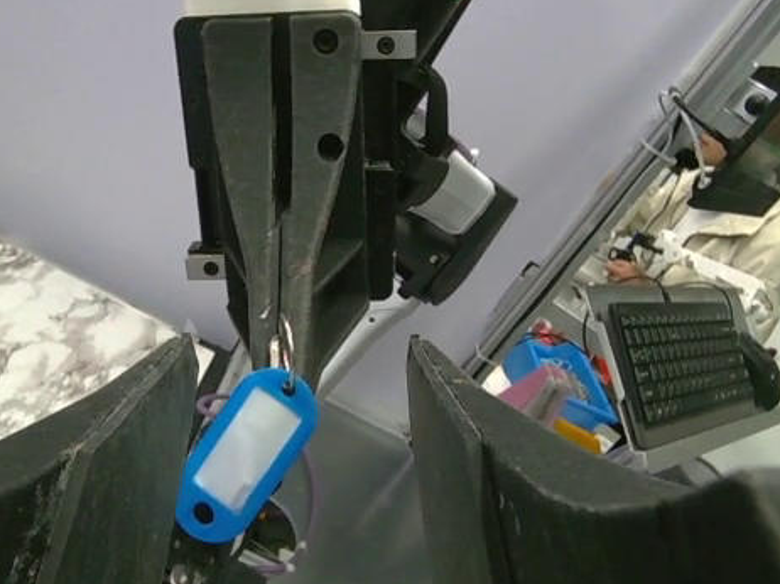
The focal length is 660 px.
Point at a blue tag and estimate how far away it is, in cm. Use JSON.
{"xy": [243, 454], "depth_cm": 16.2}
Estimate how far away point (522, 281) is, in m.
0.849
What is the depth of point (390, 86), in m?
0.234
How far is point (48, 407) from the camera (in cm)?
71.3
